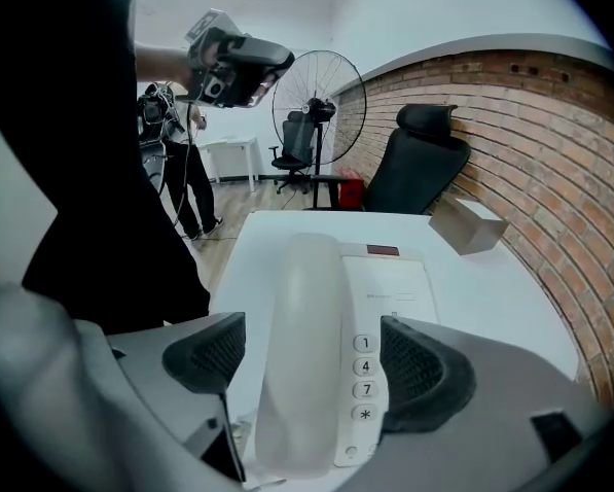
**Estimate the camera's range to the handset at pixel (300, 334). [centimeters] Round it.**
Roughly 10 cm from the viewpoint.

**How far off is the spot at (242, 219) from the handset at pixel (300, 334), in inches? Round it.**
I'd say 71 in.

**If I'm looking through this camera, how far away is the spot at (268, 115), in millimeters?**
It's 1902 mm away.

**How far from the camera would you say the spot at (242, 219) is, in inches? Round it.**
That's 67 in.

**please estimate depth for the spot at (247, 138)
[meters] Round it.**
The camera is 1.94 m from the spot at (247, 138).

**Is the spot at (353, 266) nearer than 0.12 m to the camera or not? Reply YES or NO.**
NO

